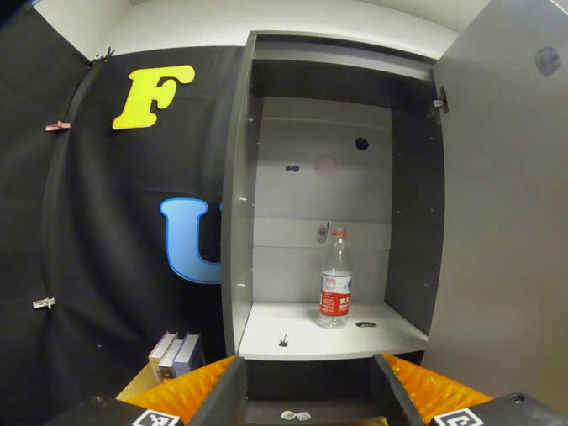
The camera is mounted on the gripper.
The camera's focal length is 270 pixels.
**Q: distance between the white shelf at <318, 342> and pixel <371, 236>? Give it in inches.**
13.5

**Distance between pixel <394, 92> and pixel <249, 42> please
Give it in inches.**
13.7

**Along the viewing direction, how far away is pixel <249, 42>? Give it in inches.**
15.2

